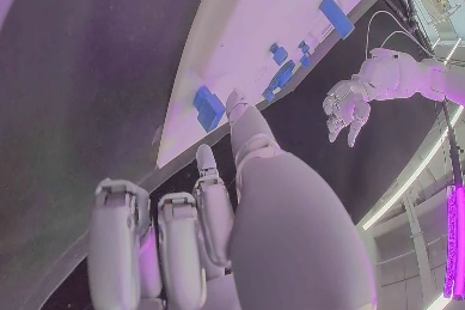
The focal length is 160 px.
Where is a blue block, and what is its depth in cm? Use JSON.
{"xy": [209, 108], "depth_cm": 11.8}
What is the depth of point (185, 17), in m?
0.062
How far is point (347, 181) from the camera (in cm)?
117.1
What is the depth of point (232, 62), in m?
0.100
